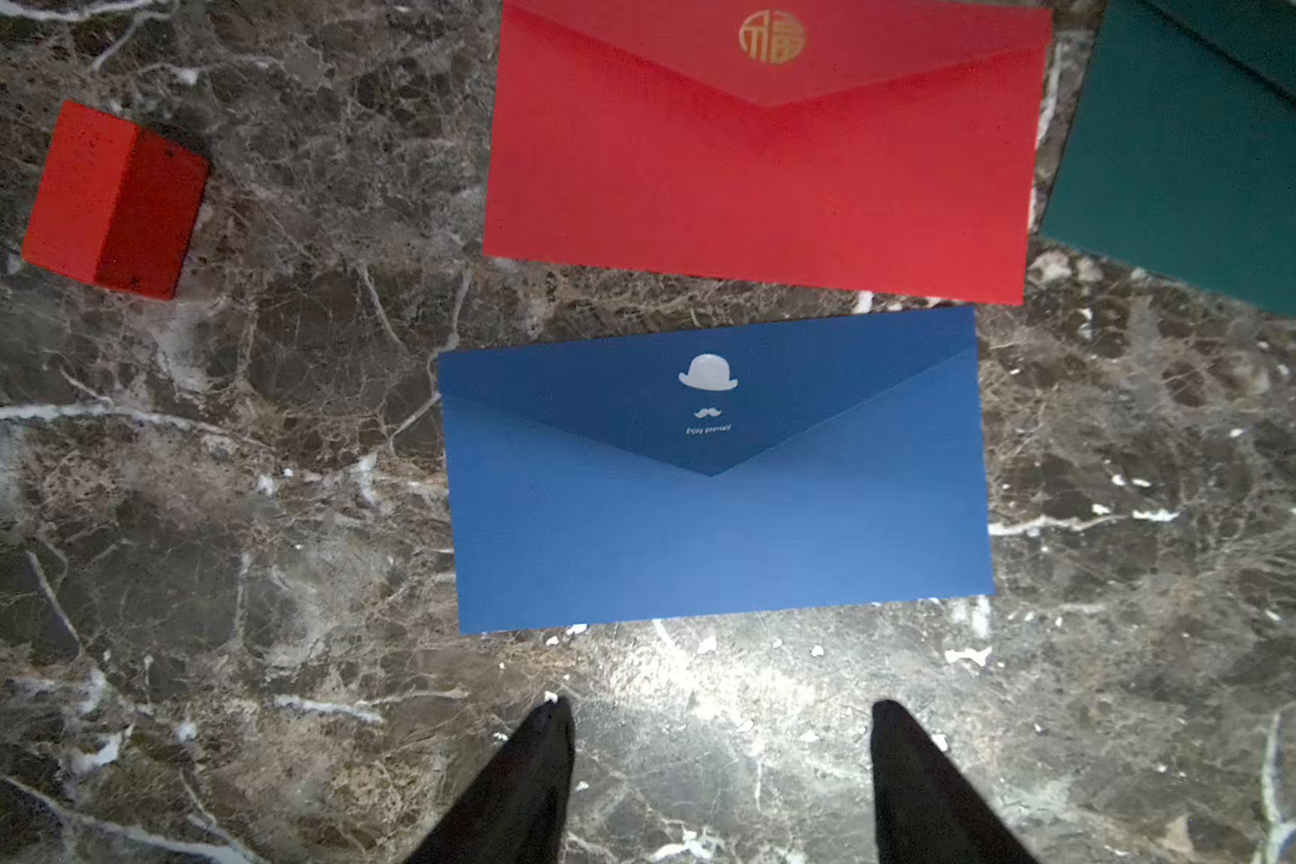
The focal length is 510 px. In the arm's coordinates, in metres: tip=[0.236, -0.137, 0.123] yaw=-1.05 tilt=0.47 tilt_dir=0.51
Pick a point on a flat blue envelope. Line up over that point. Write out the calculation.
Flat blue envelope: at (718, 531)
Spot straight below the gripper: (706, 568)
Error right in the picture ≈ 0.005 m
Error up in the picture ≈ 0.015 m
Picture right, in the arm's axes = (cos(yaw), sin(yaw)) = (cos(-1.05), sin(-1.05)) = (0.498, -0.867)
Picture up, in the arm's axes = (-sin(yaw), cos(yaw)) = (0.867, 0.498)
Move = error right × picture right + error up × picture up = 0.005 × (0.498, -0.867) + 0.015 × (0.867, 0.498) = (0.015, 0.003) m
Target = tip + move = (0.236, -0.137) + (0.015, 0.003) = (0.251, -0.134) m
Distance to move = √(0.015² + 0.003²) = 0.015 m
Already lined up (within 0.02 m)? 0.015 < 0.02, so yes
